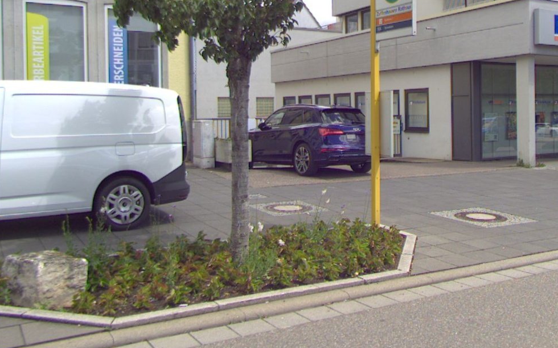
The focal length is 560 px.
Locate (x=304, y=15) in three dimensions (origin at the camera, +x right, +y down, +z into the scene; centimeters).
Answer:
(323, -1908, 6875)

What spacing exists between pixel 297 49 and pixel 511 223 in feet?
59.3

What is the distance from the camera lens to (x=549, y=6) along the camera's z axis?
46.7 feet

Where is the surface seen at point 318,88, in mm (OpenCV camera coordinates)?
(1712, -3547, 24043)

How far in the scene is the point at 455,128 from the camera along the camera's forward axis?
55.7ft

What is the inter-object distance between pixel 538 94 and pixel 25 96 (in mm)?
16336

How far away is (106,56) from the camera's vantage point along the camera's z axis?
13802 millimetres

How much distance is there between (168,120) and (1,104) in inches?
75.8

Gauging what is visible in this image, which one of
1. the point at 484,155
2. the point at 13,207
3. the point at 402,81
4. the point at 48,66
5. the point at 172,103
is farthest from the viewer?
the point at 402,81

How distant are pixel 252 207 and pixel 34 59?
7.49 m

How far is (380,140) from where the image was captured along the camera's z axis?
24.1 feet

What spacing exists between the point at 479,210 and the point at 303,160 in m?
4.88

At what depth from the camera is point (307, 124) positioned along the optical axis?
12.5 m

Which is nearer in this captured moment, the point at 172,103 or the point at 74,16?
the point at 172,103

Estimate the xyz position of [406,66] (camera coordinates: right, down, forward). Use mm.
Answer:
(4387, -3538, 18773)

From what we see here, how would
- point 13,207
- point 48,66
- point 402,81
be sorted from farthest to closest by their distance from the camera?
point 402,81 > point 48,66 > point 13,207

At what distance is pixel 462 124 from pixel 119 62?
33.0 feet

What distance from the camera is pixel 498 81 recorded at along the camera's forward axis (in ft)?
56.0

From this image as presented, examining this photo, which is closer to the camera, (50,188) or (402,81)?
(50,188)

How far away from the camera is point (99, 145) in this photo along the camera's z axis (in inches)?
277

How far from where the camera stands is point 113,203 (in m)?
7.15

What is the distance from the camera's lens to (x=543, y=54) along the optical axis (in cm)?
1596

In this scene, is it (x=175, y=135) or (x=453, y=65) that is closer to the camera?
(x=175, y=135)
